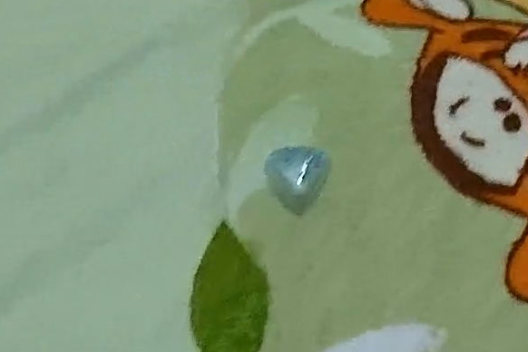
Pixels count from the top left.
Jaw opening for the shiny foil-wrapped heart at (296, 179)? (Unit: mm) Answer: 39 mm
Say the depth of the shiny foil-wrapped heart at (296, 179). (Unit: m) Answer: 0.335 m
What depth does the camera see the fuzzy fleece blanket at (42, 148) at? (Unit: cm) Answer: 38.2 cm
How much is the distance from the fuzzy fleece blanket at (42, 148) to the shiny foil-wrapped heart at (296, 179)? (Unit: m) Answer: 0.186 m
